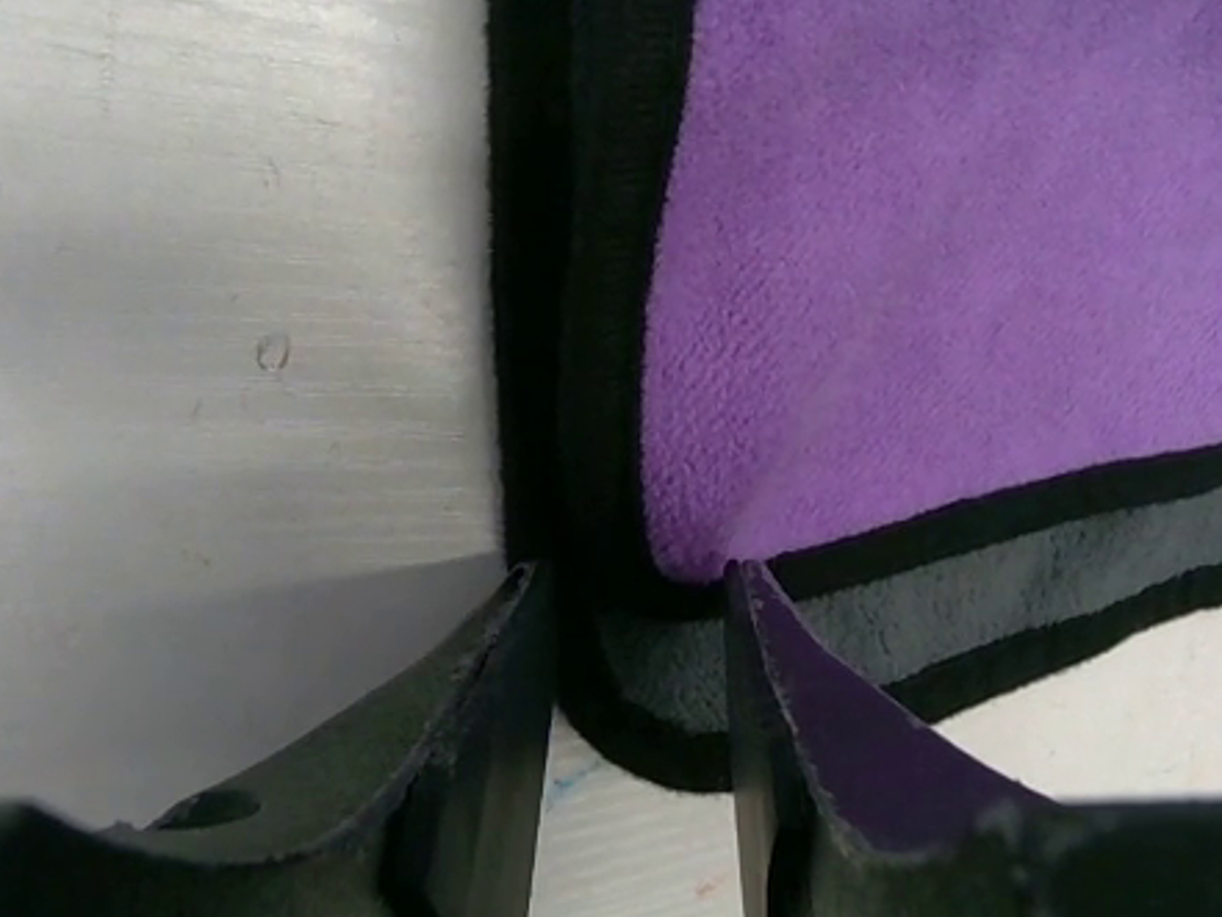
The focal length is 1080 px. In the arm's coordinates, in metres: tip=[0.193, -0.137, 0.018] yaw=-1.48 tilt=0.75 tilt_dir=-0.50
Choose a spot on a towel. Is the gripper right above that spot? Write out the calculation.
Towel: at (1032, 137)
Where the gripper would land: (637, 570)
Gap right in the picture: about 0.064 m
Gap up in the picture: about 0.059 m
Picture right, in the arm's axes = (cos(yaw), sin(yaw)) = (cos(-1.48), sin(-1.48)) = (0.091, -0.996)
Picture up, in the arm's axes = (-sin(yaw), cos(yaw)) = (0.996, 0.091)
Move = gap right * picture right + gap up * picture up = 0.064 * (0.091, -0.996) + 0.059 * (0.996, 0.091) = (0.065, -0.058) m
New position = tip + move = (0.193, -0.137) + (0.065, -0.058) = (0.258, -0.195) m
Length of the move = sqrt(0.065^2 + (-0.058)^2) = 0.087 m
Lined up (within 0.02 m)? 0.087 >= 0.02, so no
